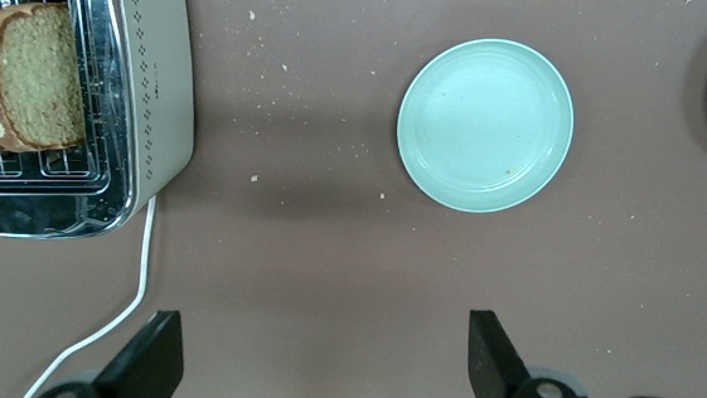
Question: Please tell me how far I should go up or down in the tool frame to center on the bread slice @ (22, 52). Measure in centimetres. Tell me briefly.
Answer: 10.5 centimeters up relative to the gripper axis.

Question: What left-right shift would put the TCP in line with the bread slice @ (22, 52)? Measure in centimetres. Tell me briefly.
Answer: 22.2 centimeters left.

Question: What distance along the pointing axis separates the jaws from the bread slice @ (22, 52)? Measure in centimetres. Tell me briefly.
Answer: About 17.8 centimeters along the axis.

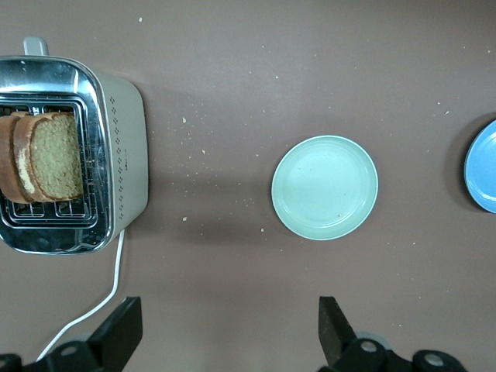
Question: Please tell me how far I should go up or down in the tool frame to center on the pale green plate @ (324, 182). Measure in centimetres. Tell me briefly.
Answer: 3.9 centimeters up relative to the gripper axis.

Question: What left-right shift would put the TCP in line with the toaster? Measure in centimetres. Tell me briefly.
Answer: 23.6 centimeters left.

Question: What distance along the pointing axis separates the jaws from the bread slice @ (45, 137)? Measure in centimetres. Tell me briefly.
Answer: About 18.4 centimeters along the axis.

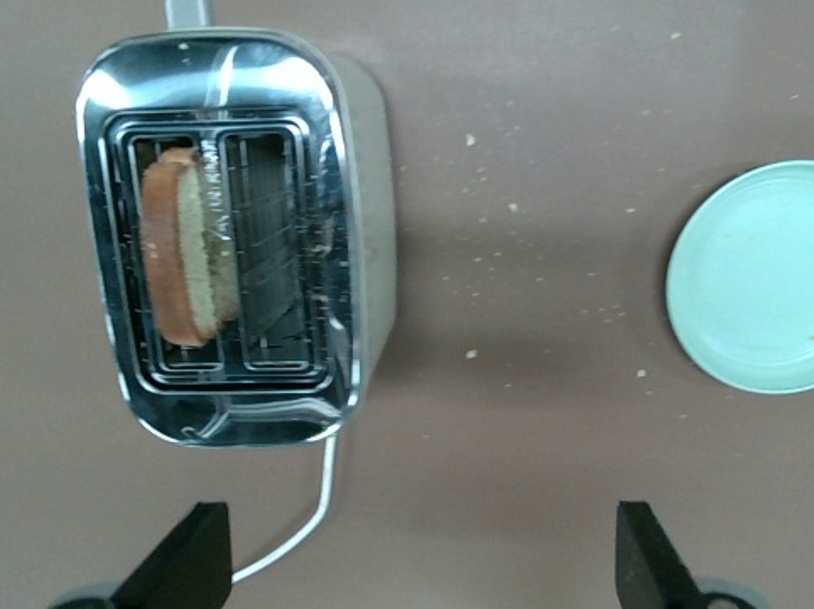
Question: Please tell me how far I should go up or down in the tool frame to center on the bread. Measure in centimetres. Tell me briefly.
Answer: 5.1 centimeters up relative to the gripper axis.

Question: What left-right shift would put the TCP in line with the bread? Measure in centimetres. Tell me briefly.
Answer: 13.3 centimeters left.

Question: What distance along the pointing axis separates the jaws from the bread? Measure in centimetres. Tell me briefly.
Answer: About 17.6 centimeters along the axis.

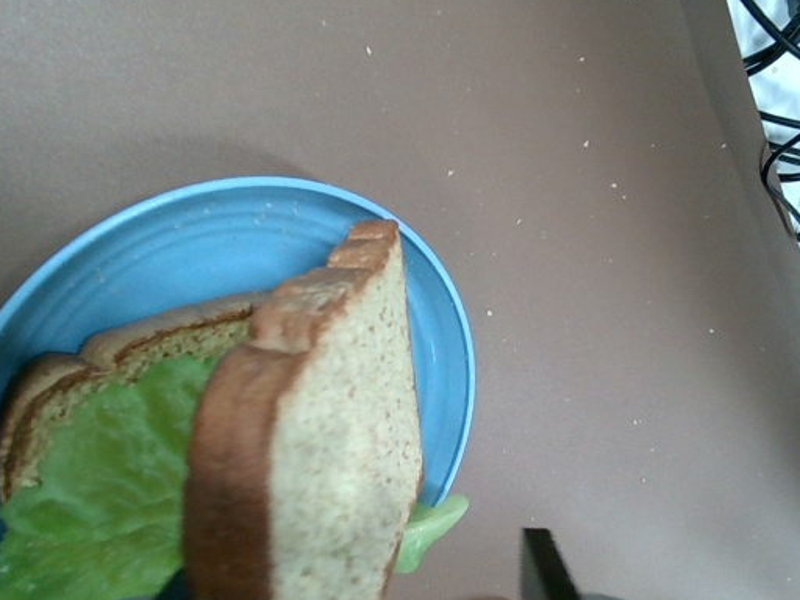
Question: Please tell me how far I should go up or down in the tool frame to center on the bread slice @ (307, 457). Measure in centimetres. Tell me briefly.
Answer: 4.2 centimeters up relative to the gripper axis.

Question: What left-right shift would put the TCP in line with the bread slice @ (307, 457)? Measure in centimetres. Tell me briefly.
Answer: 1.0 centimeters left.

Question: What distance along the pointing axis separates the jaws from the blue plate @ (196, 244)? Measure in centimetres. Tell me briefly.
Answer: About 4.7 centimeters along the axis.

